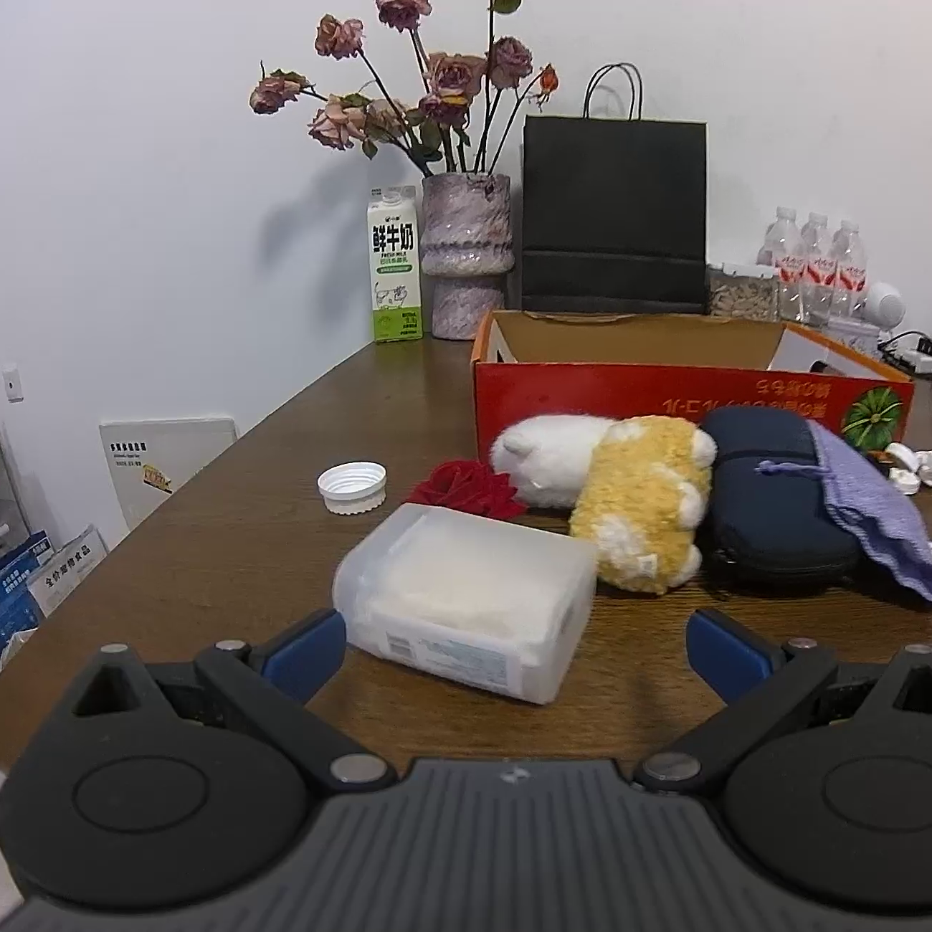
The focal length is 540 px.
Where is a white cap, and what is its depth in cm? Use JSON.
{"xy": [352, 486], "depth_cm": 29.9}
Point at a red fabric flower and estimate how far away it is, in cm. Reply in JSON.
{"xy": [470, 488], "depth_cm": 25.3}
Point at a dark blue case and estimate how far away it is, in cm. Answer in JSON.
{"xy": [766, 494], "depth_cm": 23.4}
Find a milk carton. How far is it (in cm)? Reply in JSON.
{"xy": [396, 276], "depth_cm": 72.8}
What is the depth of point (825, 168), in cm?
67.2
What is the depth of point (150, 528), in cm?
28.8
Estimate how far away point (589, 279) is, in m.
0.70
